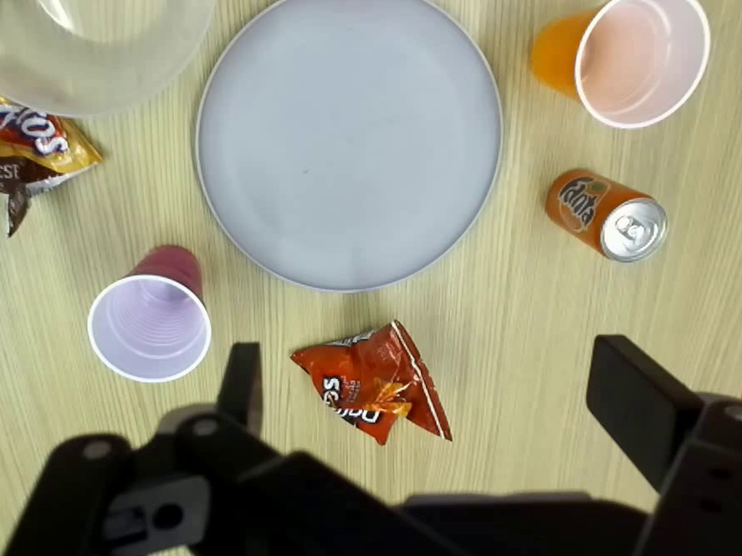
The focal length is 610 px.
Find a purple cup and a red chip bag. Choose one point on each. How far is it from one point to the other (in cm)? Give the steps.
Purple cup: at (151, 316), depth ≈ 54.4 cm
Red chip bag: at (365, 385), depth ≈ 58.1 cm
Offset in the image plane ≈ 20.4 cm
Depth offset = 58.1 - 54.4 = 3.7 cm
Distance = sqrt(offset in the image plane^2 + depth offset^2) = sqrt(20.4^2 + 3.7^2) = 20.7 cm
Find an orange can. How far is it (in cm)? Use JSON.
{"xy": [607, 216], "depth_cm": 47.6}
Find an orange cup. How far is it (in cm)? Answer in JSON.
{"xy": [607, 62], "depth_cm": 50.3}
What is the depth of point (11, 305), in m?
0.579
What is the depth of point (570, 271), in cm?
59.9
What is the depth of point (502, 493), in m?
0.706
